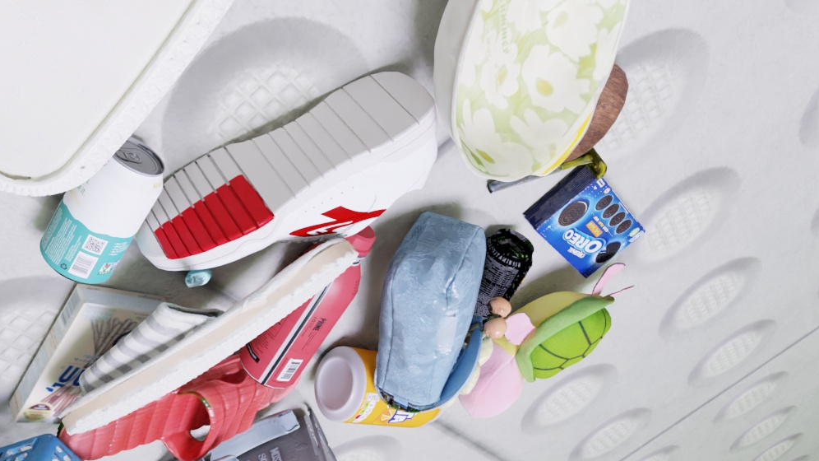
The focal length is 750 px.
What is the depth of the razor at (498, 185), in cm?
70.3
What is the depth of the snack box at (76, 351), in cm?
64.8
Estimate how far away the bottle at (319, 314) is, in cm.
67.8
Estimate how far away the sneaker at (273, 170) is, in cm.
57.6
